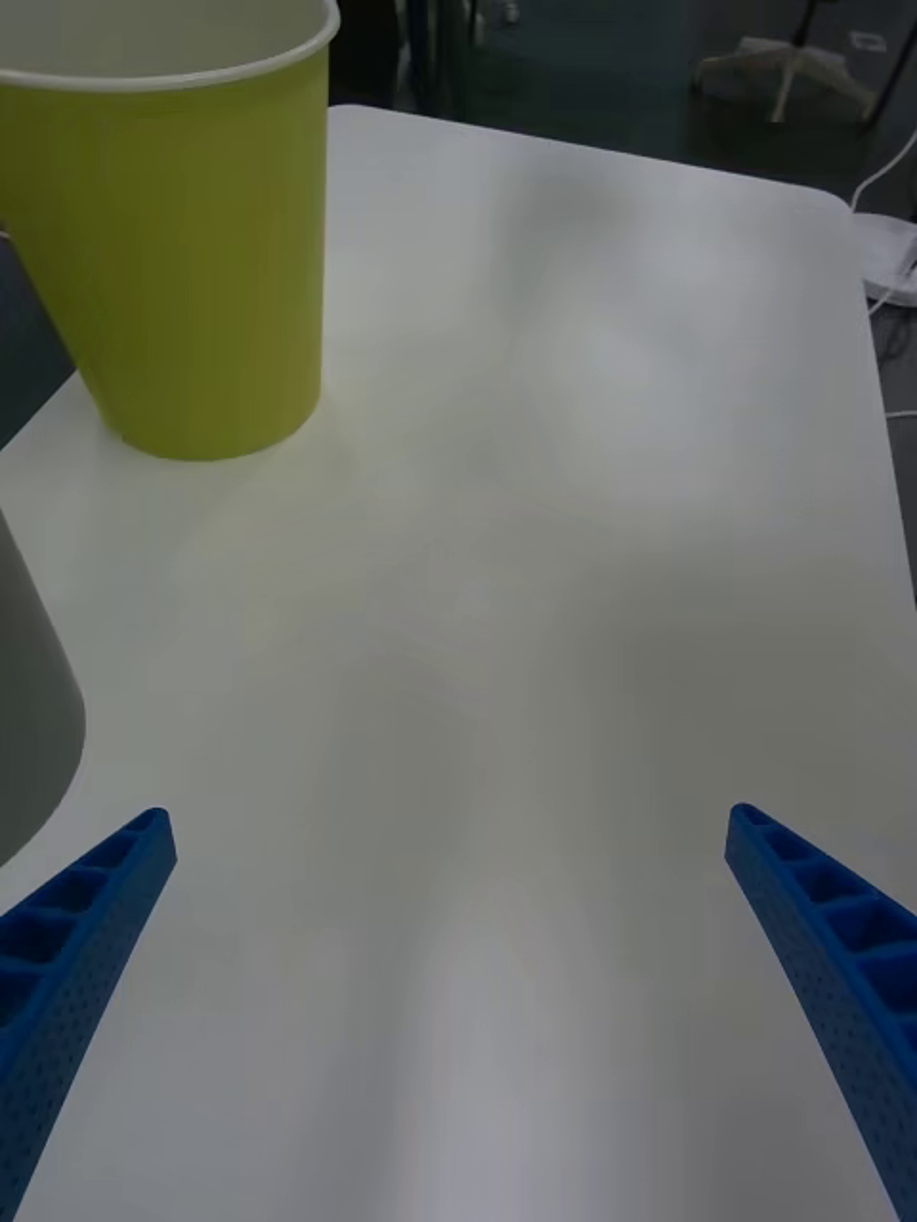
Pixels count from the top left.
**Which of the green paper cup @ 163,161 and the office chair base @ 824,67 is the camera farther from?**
office chair base

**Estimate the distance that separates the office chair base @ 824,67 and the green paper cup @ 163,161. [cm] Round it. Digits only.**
376

